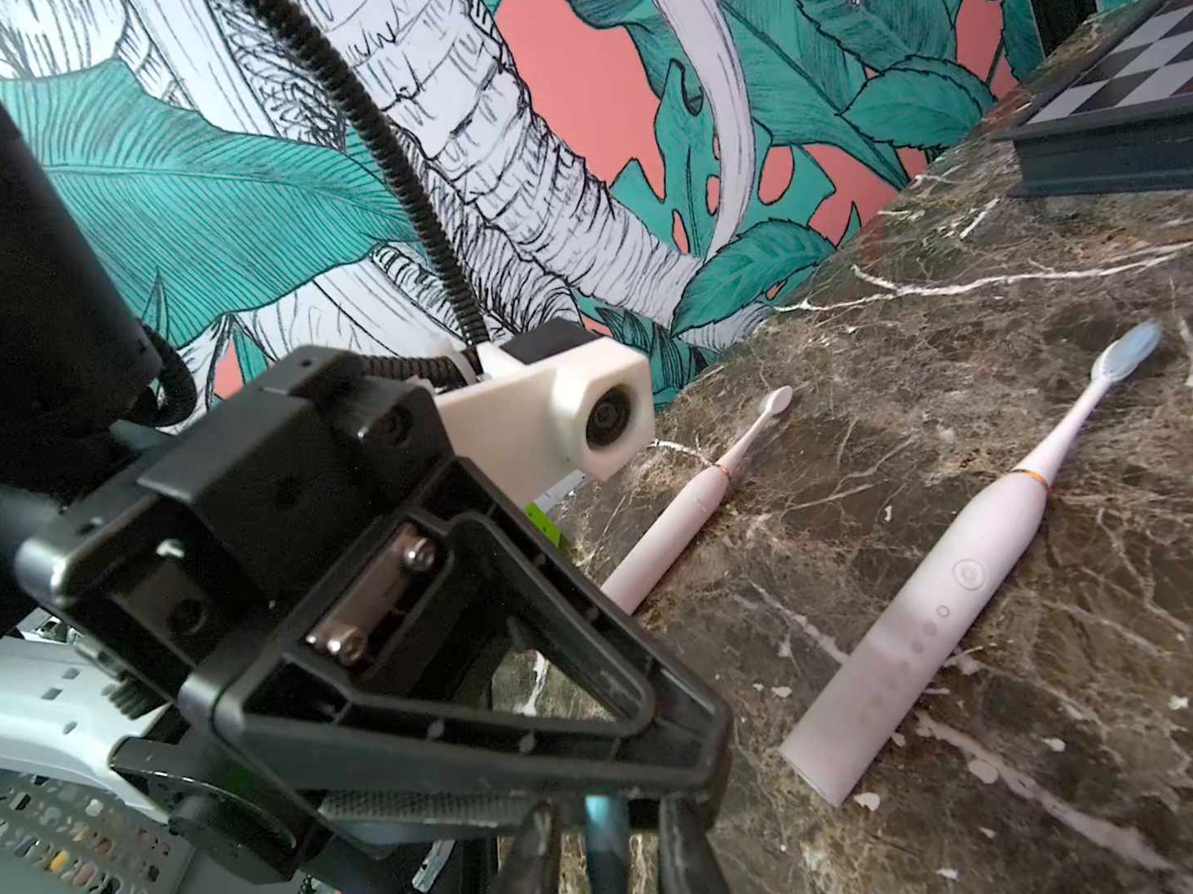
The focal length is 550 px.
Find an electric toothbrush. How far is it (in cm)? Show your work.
Pixel: (864, 703)
Edges: (806, 781), (1138, 325)
Apparent size = √((1138 − 806)² + (781 − 325)²) = 564 px
True size ≈ 20.6 cm
Depth = focal length × true size ÷ apparent size = 550 × 20.6 ÷ 564 = 20.1 cm
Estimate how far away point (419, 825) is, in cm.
10.6
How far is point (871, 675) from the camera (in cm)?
19.2
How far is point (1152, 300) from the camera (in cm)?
24.7
